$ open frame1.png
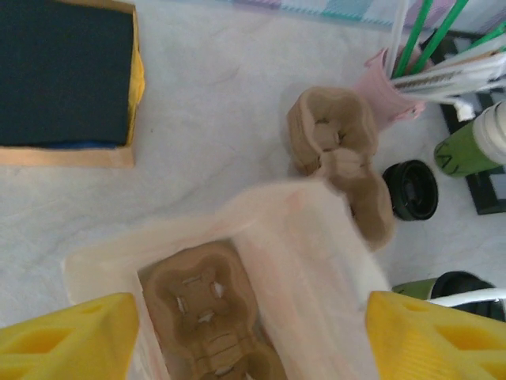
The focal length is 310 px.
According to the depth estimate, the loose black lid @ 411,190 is 469 mm from the camera.
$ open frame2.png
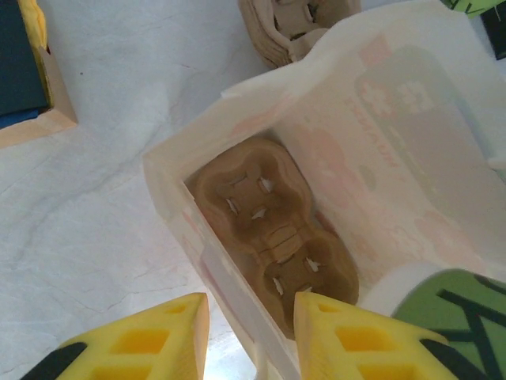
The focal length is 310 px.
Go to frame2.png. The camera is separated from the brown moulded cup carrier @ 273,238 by 319 mm.
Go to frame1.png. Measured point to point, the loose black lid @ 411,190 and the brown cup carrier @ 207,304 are 342 mm apart.
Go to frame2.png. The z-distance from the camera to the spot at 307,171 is 311 mm.
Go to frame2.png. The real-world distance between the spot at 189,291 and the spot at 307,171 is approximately 183 mm.
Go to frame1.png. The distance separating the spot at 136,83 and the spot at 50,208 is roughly 180 mm.
